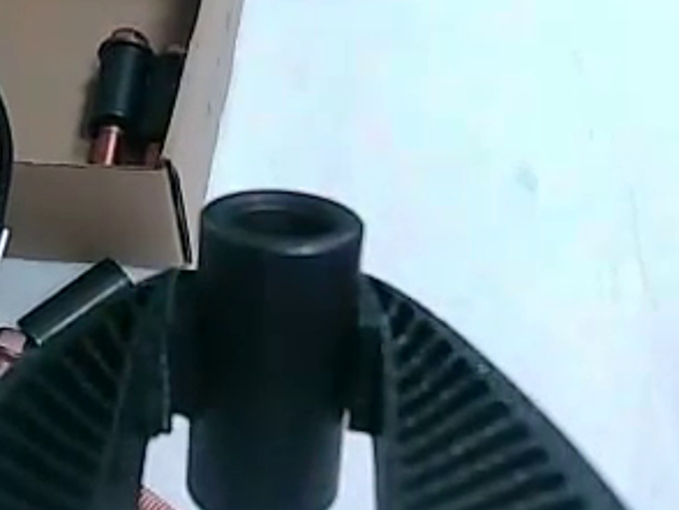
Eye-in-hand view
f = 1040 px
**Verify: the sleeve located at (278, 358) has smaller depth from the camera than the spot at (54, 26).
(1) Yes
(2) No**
(1) Yes

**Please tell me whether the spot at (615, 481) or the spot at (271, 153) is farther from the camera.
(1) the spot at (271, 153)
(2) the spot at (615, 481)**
(1) the spot at (271, 153)

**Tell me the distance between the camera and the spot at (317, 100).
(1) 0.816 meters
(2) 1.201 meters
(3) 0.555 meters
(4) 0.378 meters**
(4) 0.378 meters

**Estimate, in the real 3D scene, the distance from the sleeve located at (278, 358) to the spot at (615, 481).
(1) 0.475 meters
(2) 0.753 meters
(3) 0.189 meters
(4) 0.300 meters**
(3) 0.189 meters

